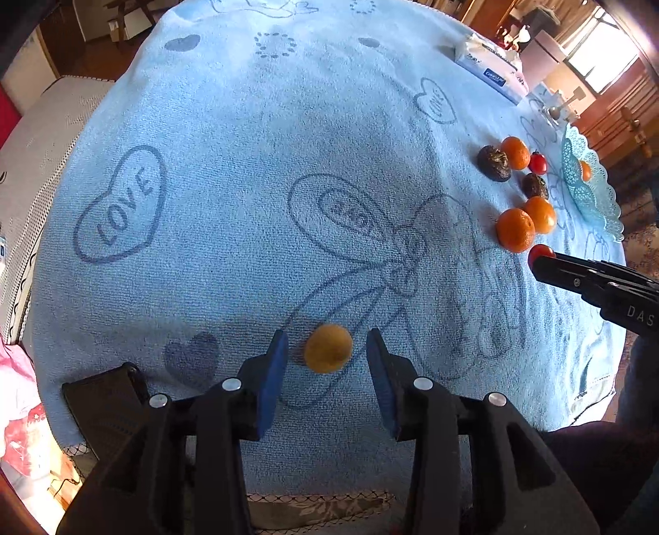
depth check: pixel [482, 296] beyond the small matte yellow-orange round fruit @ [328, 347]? yes
